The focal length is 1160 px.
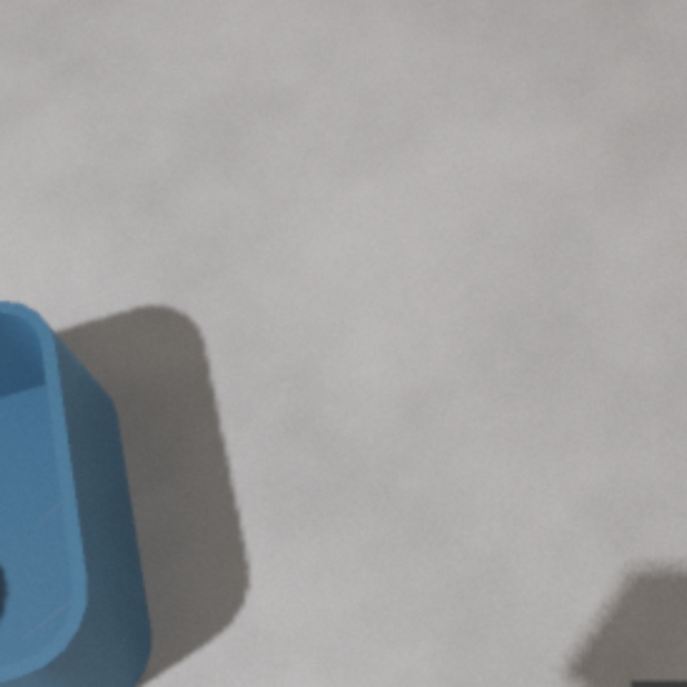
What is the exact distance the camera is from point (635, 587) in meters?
0.238

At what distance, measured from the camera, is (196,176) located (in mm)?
314

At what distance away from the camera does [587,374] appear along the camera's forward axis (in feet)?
0.867

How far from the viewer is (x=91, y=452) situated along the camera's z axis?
9.96 inches

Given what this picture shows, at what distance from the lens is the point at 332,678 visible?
24.1cm

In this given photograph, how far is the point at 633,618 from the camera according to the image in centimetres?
23.5

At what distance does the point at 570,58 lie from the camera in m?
0.309

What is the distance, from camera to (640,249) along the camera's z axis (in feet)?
0.911
